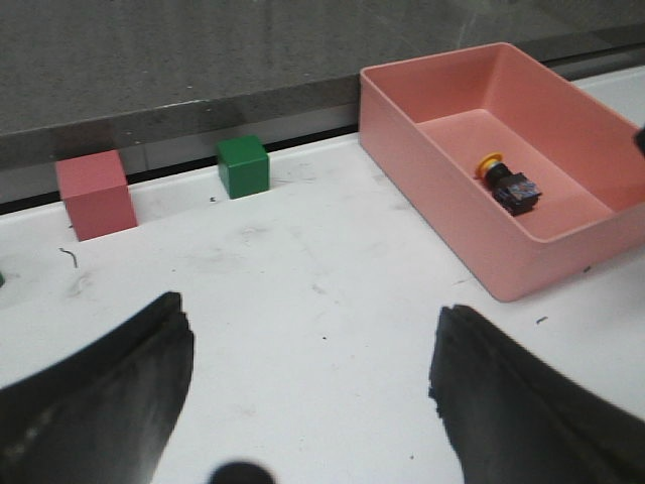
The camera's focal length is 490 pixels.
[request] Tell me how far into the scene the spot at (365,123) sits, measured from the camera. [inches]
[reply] 24.6 inches.
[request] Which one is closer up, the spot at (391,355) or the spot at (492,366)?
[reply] The spot at (492,366).
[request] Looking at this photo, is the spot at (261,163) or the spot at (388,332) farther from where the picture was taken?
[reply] The spot at (261,163).
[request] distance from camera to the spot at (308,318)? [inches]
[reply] 18.1 inches.
